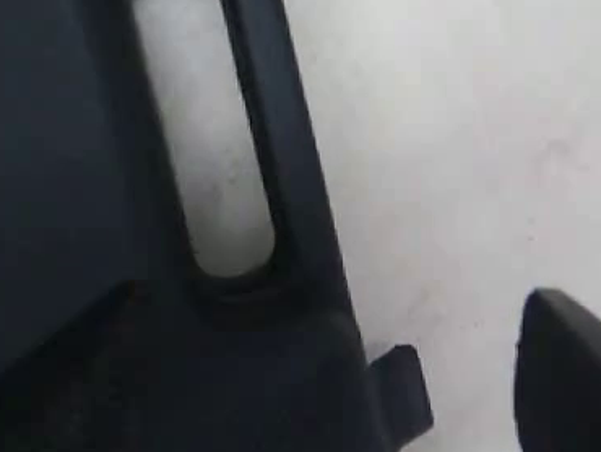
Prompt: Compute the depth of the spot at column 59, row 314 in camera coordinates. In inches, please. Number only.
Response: 7

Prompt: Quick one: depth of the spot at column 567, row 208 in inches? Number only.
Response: 11

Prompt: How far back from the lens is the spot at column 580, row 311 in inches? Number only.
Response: 4

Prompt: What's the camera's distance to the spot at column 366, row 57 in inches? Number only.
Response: 10

